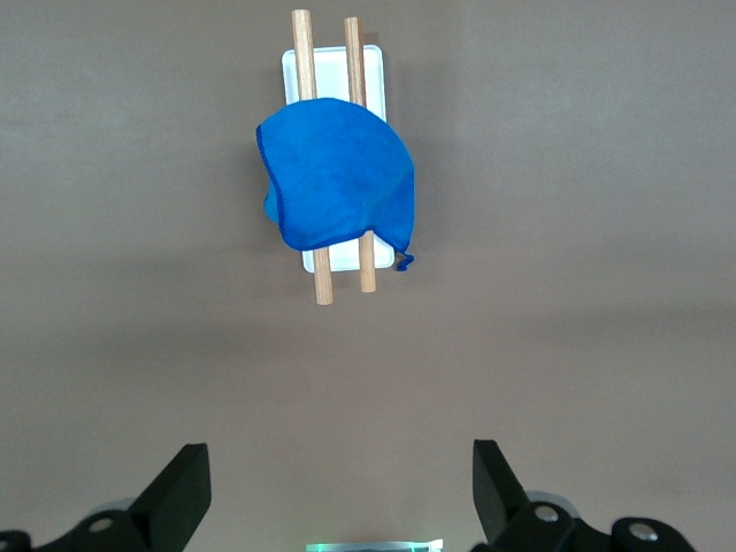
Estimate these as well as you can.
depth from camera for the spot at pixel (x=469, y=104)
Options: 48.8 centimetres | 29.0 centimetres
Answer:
48.8 centimetres
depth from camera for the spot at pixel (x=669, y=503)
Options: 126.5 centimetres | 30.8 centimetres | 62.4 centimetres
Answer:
62.4 centimetres
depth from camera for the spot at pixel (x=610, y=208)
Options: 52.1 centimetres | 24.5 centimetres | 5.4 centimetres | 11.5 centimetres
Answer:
52.1 centimetres
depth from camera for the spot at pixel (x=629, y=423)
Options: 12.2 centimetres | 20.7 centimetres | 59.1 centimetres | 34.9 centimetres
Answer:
59.1 centimetres
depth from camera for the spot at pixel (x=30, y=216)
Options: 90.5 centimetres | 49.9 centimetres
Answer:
49.9 centimetres
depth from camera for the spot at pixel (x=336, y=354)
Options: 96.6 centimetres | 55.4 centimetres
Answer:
55.4 centimetres
